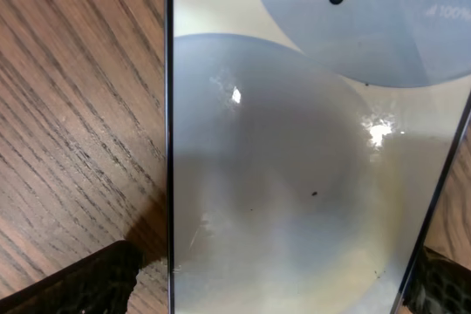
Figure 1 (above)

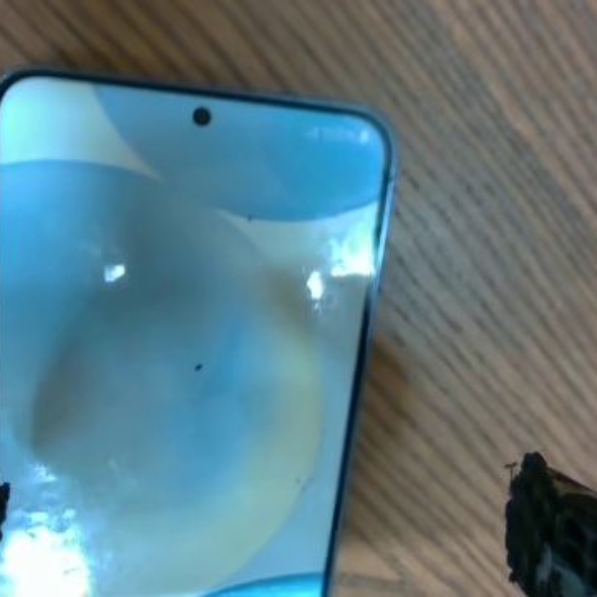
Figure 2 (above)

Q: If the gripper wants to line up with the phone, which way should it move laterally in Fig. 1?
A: Right.
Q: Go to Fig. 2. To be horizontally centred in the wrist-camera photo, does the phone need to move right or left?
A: Right.
